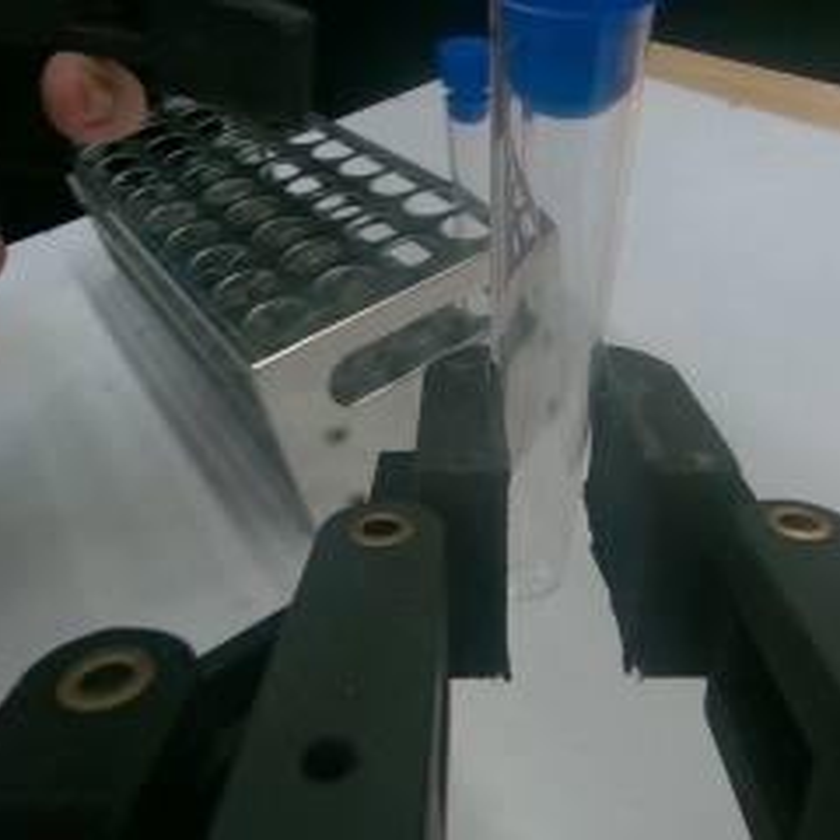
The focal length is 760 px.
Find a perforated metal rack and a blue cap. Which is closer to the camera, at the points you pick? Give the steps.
Perforated metal rack: pixel (302, 246), depth ≈ 24.8 cm
Blue cap: pixel (575, 40), depth ≈ 6.3 cm
Depths: 6.3 < 24.8
Answer: blue cap
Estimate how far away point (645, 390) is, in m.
0.090
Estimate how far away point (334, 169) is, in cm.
28.7
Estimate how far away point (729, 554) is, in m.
0.075
